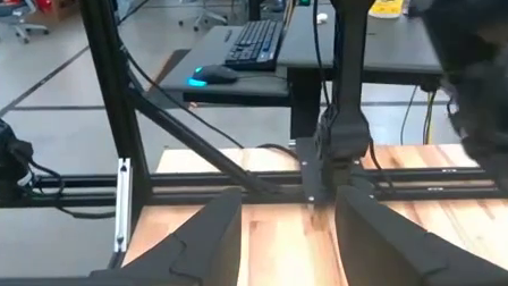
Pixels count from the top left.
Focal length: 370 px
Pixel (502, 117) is 33.3 cm above the work surface.
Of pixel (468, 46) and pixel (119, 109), pixel (468, 46) is higher.
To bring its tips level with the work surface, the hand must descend 38.8 cm.
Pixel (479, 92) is 34.7 cm above the work surface.
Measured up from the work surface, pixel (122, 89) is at 22.7 cm.
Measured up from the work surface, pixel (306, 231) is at 0.0 cm.
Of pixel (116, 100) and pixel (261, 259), pixel (116, 100) is higher.
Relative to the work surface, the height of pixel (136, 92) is 22.0 cm.
